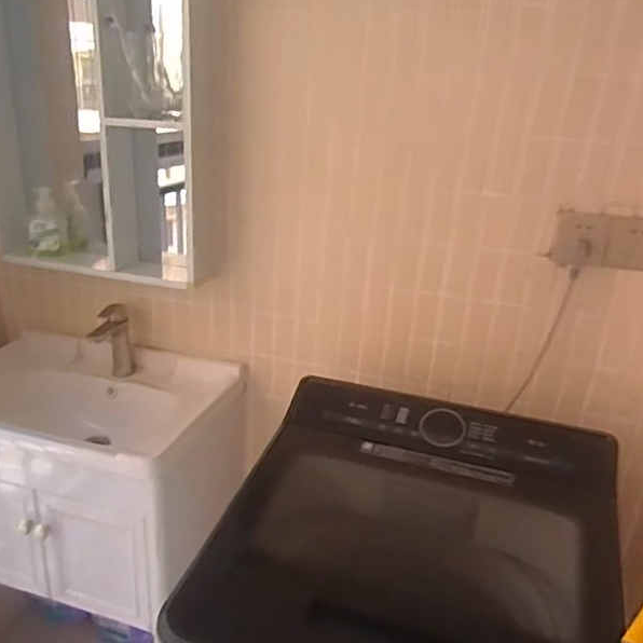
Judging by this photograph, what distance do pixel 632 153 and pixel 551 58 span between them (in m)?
0.207

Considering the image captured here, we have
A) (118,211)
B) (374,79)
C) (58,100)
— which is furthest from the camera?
(58,100)

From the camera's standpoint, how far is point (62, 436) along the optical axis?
4.666 ft

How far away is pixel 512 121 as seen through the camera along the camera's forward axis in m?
1.139

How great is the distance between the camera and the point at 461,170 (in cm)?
117.8

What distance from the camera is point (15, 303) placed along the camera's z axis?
161.1cm

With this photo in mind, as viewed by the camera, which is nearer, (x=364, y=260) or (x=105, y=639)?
(x=364, y=260)

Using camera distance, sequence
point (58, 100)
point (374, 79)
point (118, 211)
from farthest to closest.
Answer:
1. point (58, 100)
2. point (118, 211)
3. point (374, 79)

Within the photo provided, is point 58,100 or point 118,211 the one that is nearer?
point 118,211

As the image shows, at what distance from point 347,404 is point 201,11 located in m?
0.762

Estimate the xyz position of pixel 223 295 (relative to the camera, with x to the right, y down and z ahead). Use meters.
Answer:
(-0.216, -0.057, 1.381)

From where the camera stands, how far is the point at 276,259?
133.3 centimetres

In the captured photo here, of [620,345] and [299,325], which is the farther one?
[299,325]

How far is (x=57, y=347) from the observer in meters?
1.510

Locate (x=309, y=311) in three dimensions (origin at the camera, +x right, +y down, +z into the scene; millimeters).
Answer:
(-28, -21, 1363)

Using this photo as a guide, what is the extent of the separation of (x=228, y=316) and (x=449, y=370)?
495 mm

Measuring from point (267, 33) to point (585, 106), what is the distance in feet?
1.897

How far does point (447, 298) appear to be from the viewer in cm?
125.8

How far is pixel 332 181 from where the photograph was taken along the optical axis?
1249 mm

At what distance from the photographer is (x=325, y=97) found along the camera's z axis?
121.8 cm

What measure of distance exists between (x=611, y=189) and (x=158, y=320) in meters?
0.967

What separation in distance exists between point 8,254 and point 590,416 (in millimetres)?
1336

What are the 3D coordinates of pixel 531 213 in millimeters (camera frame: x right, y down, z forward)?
(377, -193, 1176)
